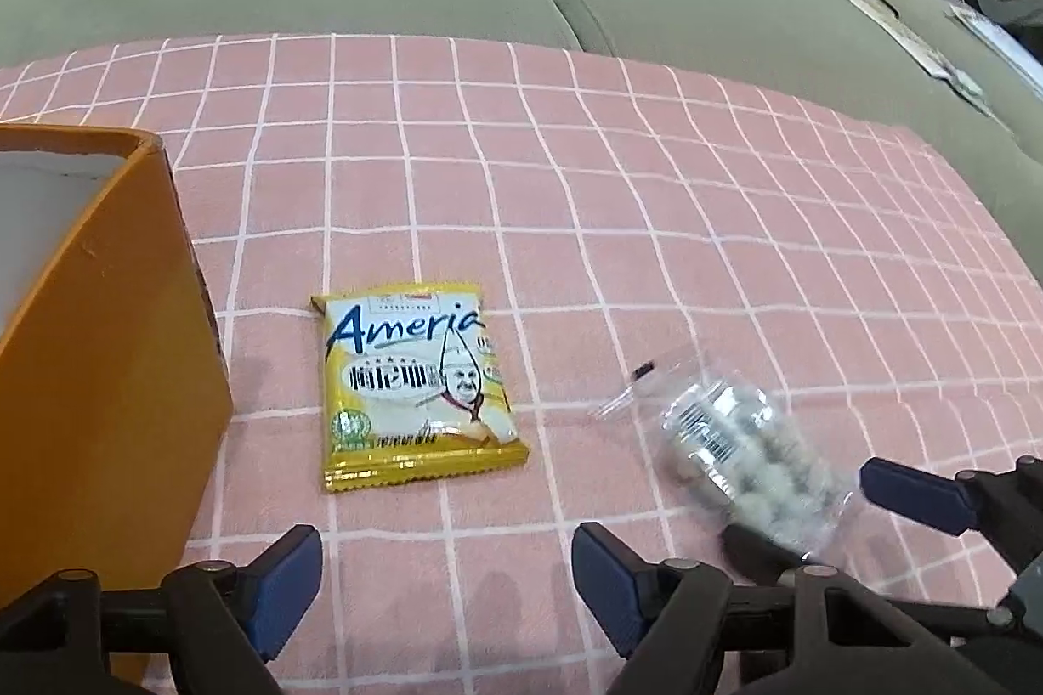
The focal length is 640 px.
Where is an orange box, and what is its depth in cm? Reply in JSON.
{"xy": [44, 363], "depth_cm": 10.2}
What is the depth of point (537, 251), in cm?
27.6
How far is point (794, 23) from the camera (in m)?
0.526
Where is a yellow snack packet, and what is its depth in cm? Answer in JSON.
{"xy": [418, 388], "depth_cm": 21.8}
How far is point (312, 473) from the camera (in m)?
0.208
